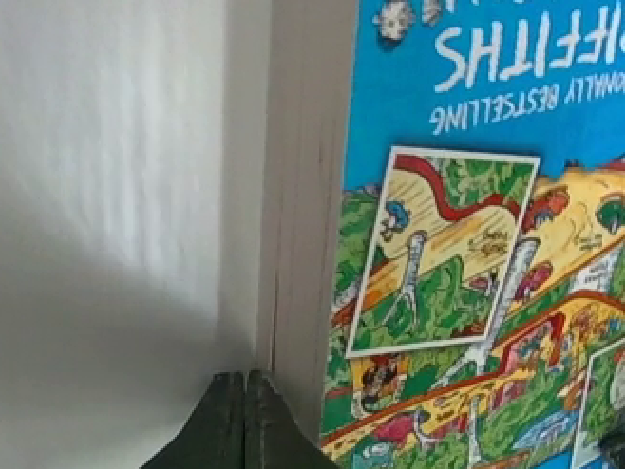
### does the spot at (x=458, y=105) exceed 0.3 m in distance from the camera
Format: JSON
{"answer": false}

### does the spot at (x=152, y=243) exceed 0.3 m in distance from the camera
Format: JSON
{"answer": false}

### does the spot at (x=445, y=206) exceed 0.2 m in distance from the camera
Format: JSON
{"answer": false}

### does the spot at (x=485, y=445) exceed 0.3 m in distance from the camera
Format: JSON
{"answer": false}

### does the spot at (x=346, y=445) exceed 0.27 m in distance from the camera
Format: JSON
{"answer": false}

